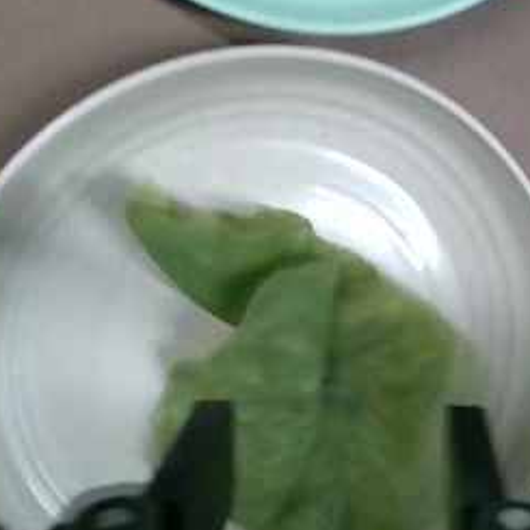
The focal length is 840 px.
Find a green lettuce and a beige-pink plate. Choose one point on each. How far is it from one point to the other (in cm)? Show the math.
Green lettuce: pixel (312, 401), depth ≈ 26.3 cm
Beige-pink plate: pixel (37, 323), depth ≈ 24.5 cm
Offset in the image plane ≈ 8.4 cm
Depth offset = 26.3 - 24.5 = 1.8 cm
Total distance = sqrt(offset in the image plane^2 + depth offset^2) = sqrt(8.4^2 + 1.8^2) = 8.6 cm
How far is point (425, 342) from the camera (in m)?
0.27
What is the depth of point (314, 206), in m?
0.27
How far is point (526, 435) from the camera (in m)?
0.28
